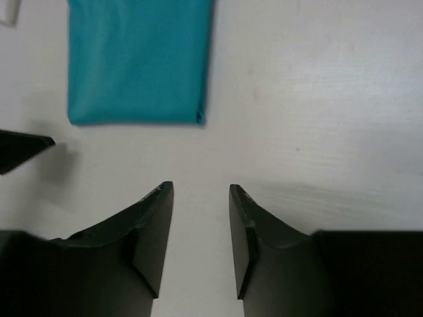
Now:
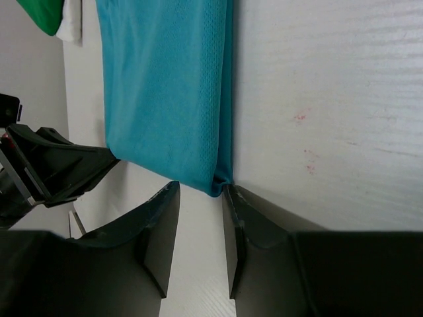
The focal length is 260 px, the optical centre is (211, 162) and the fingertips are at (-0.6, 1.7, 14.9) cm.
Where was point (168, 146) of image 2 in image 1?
[157, 98]
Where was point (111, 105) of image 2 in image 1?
[77, 79]
